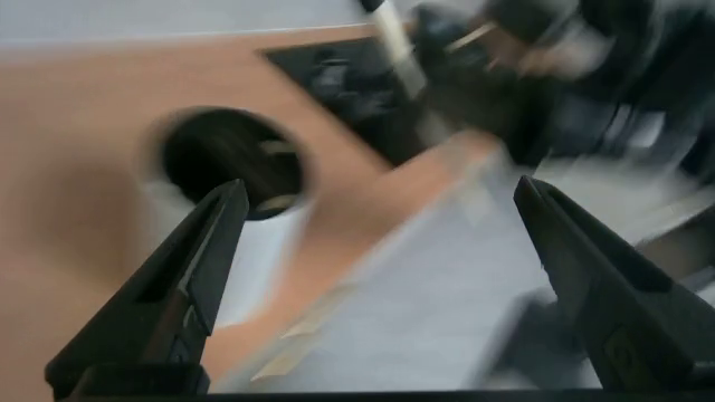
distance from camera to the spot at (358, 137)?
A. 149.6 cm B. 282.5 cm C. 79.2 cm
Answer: C
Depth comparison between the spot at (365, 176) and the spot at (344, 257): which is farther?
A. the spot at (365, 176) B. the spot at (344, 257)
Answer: A
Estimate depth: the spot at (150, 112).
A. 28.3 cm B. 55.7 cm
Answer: B
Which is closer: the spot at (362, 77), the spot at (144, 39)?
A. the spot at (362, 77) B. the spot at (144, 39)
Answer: B
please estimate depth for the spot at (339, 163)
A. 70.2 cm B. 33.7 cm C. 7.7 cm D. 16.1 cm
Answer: A
